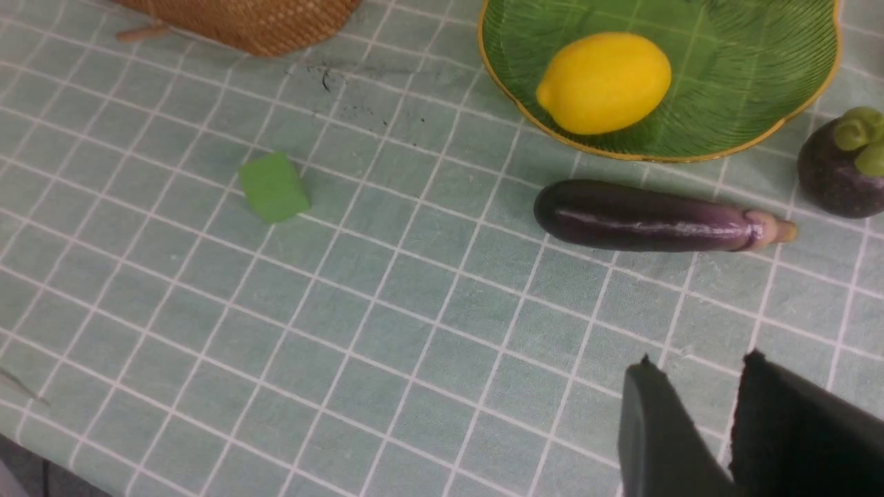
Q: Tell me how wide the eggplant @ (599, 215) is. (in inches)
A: Around 1.5 in, I'd say.
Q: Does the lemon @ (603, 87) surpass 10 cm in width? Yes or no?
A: No
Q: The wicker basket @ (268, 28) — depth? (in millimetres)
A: I'd say 491 mm.
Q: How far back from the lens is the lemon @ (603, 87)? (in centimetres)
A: I'd estimate 39.1 cm.
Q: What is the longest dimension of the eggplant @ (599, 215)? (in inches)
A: It's 5.9 in long.
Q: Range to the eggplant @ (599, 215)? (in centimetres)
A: It's about 40.2 cm away.
